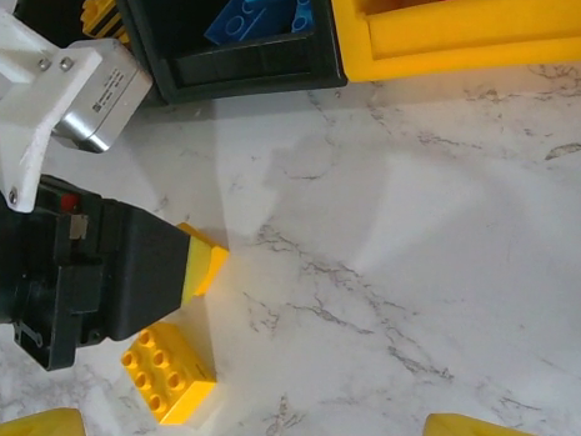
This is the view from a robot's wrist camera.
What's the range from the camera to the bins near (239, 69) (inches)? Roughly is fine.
11 in
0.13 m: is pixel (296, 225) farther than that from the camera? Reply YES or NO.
YES
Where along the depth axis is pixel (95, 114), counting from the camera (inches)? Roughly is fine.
8 in
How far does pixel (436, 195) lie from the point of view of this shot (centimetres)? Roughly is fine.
24 cm
